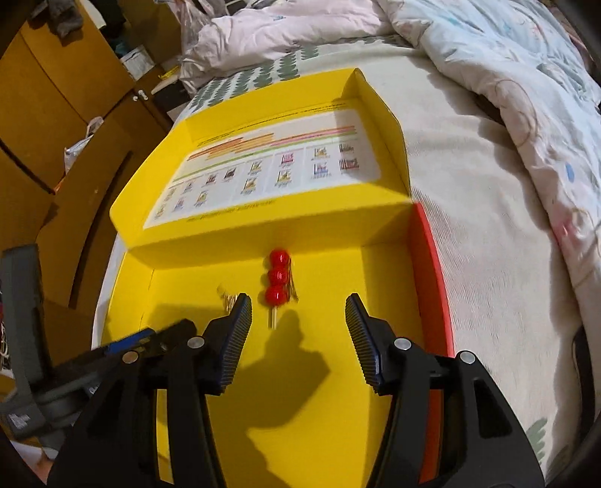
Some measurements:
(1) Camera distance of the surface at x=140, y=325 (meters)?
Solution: 0.238 meters
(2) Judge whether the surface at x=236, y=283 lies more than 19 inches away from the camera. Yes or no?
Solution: no
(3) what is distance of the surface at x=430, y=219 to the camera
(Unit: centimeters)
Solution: 19.1 centimeters
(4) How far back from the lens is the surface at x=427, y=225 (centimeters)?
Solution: 13.9 centimeters
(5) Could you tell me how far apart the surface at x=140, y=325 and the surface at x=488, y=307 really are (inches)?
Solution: 15.0 inches
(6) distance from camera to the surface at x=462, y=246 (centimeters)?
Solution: 17.1 centimeters
